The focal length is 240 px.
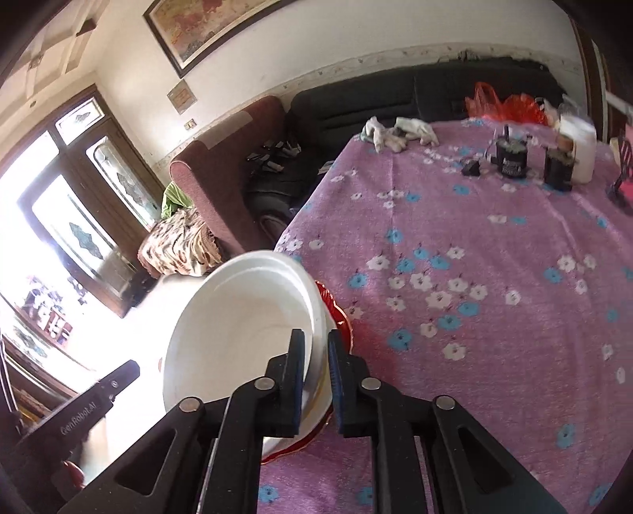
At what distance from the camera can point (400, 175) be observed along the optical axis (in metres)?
0.39

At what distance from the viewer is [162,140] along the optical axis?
2108 mm

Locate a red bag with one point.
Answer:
(504, 108)

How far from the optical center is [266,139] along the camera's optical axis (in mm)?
1355

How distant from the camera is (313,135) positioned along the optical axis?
1373 millimetres

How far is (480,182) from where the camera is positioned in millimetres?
303

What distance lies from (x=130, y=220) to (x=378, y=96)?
9.388 feet

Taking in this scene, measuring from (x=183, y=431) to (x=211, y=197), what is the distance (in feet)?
4.17

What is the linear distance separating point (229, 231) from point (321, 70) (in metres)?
1.26

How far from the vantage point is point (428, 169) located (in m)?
0.38

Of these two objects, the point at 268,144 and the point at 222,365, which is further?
the point at 268,144

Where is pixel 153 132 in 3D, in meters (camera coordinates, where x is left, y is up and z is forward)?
(1.853, 1.640, 2.031)

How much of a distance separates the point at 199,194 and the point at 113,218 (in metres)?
2.01

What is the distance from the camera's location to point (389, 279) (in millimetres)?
266

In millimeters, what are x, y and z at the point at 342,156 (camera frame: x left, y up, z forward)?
(-69, 271, 519)

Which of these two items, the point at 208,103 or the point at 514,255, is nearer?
the point at 514,255

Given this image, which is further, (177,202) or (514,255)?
(177,202)

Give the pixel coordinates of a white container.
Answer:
(580, 150)

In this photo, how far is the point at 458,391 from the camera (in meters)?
0.16
